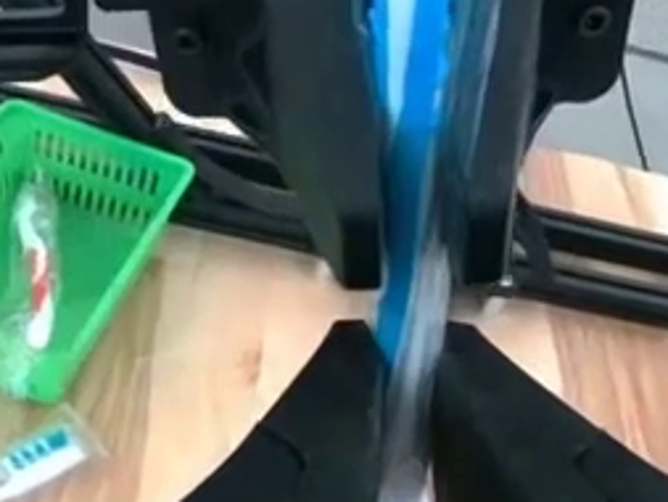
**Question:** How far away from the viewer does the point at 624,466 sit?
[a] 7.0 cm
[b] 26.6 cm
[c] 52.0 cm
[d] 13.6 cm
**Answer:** a

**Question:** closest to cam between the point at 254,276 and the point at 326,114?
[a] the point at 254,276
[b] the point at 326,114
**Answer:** b

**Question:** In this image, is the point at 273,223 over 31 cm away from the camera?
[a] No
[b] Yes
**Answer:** b

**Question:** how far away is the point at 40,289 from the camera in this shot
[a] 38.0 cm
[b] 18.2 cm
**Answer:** a

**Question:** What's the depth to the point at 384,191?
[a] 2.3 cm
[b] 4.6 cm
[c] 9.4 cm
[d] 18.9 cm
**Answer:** c

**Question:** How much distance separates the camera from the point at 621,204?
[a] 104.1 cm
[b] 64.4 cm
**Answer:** b

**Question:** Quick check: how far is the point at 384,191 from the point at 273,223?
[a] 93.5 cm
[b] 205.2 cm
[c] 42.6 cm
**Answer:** c

